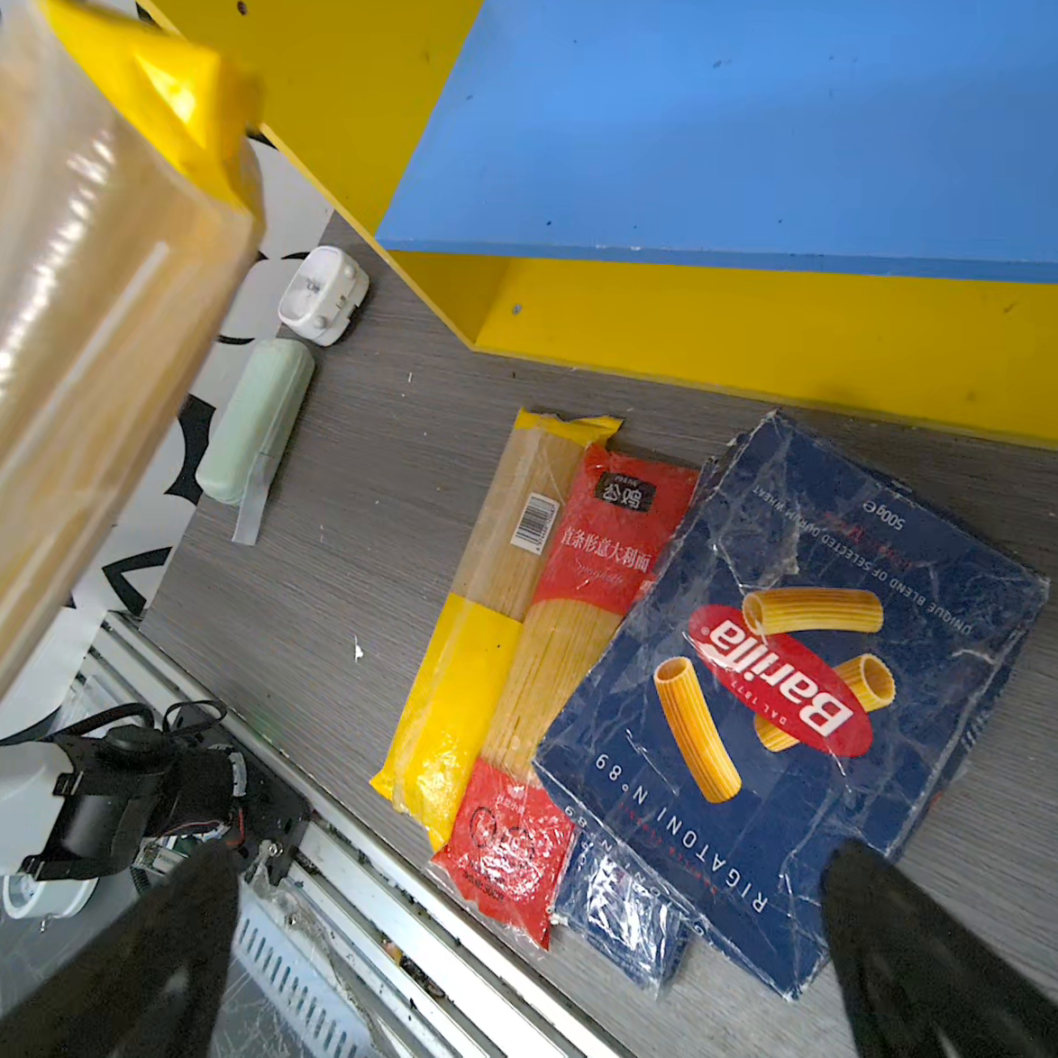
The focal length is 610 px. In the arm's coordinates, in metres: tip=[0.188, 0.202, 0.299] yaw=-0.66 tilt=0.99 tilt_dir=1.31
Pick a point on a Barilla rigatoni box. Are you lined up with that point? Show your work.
Barilla rigatoni box: pixel (768, 725)
Where the gripper would land if it went straight down: (775, 824)
Gap right in the picture ≈ 0.004 m
Gap up in the picture ≈ 0.037 m
Picture right, in the arm's axes = (cos(yaw), sin(yaw)) = (cos(-0.66), sin(-0.66)) = (0.790, -0.613)
Picture up, in the arm's axes = (-sin(yaw), cos(yaw)) = (0.613, 0.790)
Move = gap right · picture right + gap up · picture up = 0.004 · (0.790, -0.613) + 0.037 · (0.613, 0.790) = (0.026, 0.027) m
Goal = tip + move = (0.188, 0.202) + (0.026, 0.027) = (0.214, 0.229) m
Length of the move = √(0.026² + 0.027²) = 0.037 m
Lined up (within 0.02 m)? 0.037 ≥ 0.02, so no
